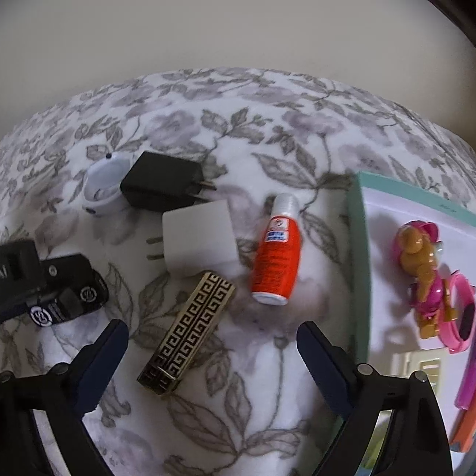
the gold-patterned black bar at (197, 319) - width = 0.8 in
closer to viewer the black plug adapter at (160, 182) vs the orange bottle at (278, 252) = the orange bottle
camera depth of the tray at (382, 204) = 5.6 in
